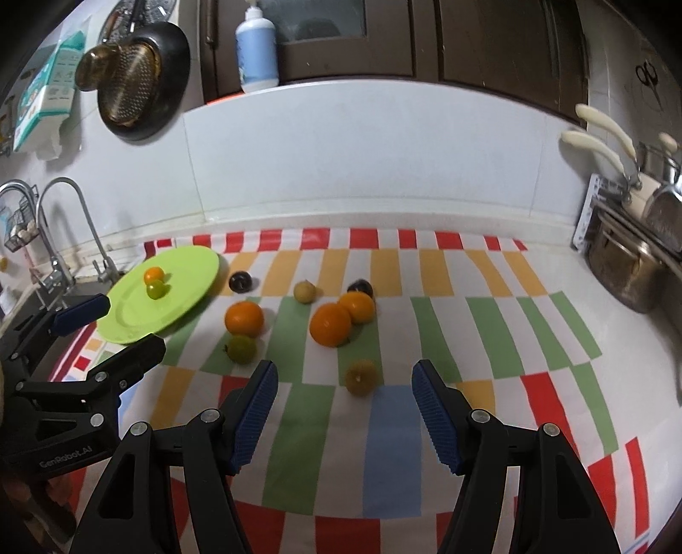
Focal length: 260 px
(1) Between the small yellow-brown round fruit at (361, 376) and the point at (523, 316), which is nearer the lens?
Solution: The small yellow-brown round fruit at (361, 376)
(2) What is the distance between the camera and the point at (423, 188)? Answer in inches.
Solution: About 14.5in
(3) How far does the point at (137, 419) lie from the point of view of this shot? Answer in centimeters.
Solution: About 16.8cm
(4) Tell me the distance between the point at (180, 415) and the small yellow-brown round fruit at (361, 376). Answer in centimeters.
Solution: About 16.3cm
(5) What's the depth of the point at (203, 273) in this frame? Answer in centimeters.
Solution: About 32.8cm
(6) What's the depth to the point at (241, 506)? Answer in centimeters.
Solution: About 12.6cm
